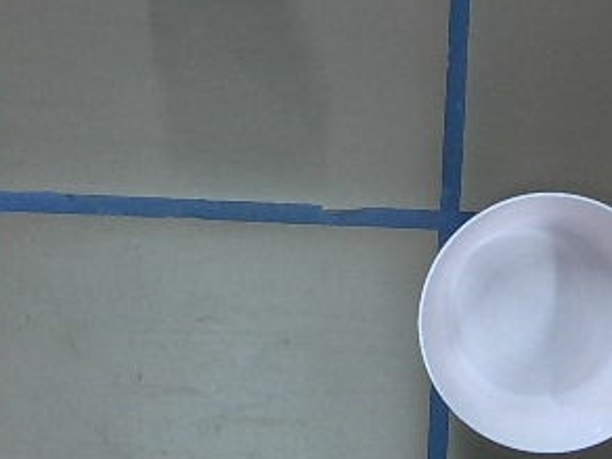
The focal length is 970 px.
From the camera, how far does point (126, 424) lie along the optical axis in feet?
1.646

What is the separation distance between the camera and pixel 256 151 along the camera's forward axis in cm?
49.0

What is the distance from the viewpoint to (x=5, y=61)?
19.82 inches

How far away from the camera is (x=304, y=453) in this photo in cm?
49.2

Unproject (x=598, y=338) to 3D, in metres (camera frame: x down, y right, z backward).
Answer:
(0.054, 0.145, -0.470)

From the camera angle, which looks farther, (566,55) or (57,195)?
(57,195)

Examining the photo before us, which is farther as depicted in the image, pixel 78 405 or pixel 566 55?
pixel 78 405

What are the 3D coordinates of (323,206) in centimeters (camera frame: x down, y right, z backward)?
(-1.2, 0.9, -48.7)

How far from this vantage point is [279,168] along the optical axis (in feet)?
1.605

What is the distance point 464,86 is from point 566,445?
0.180m

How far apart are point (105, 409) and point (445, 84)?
23.6 centimetres

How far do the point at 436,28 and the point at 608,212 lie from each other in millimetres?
125

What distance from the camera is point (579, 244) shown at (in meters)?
0.463

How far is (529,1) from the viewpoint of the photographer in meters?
0.472

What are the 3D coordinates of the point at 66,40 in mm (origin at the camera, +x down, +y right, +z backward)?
(-94, -118, -500)

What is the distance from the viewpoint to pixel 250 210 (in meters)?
0.491

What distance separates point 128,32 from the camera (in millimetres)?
496

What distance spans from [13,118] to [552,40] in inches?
10.64

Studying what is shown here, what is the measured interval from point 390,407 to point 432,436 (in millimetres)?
26

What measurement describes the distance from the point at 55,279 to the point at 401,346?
0.578 ft
